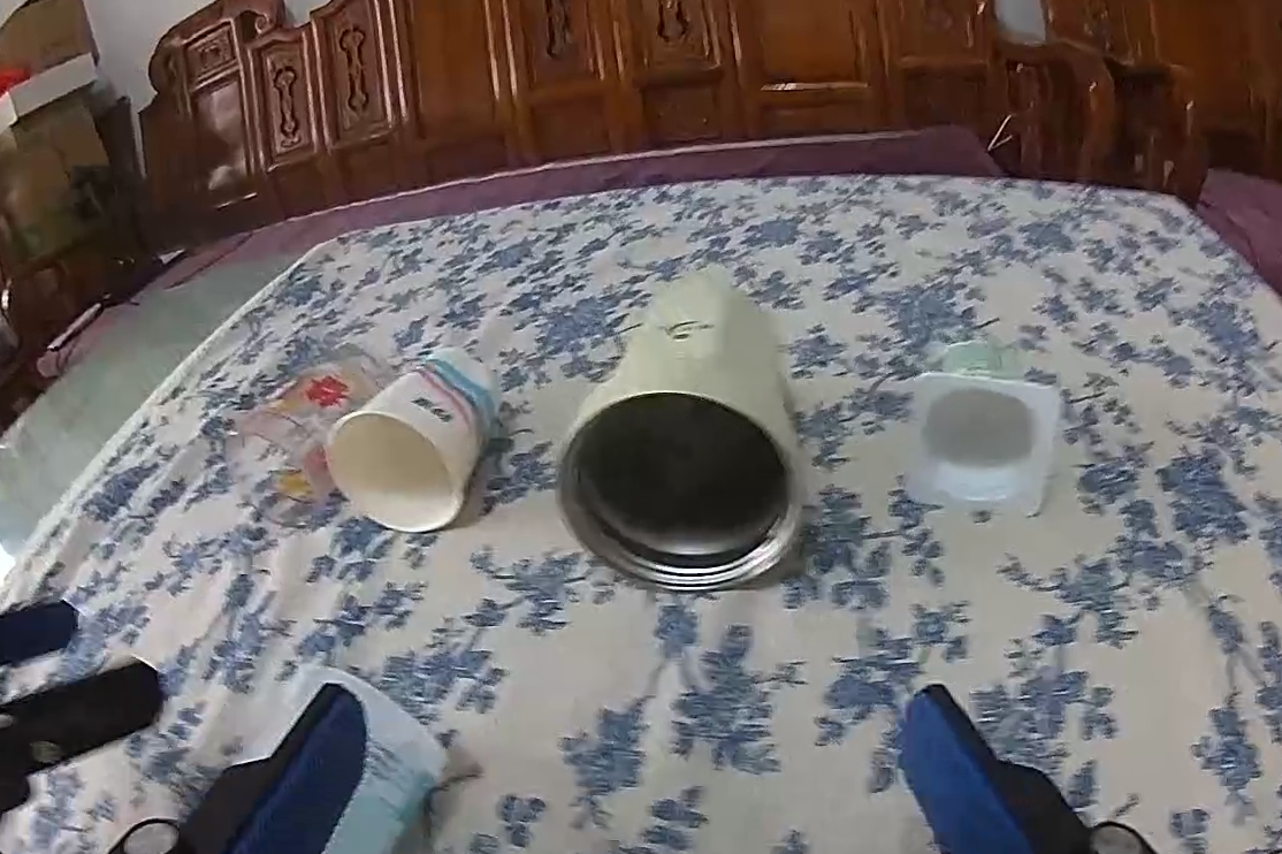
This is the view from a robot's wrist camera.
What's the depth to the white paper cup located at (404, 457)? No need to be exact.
32 cm.
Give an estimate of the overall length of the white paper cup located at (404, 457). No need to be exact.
10 cm.
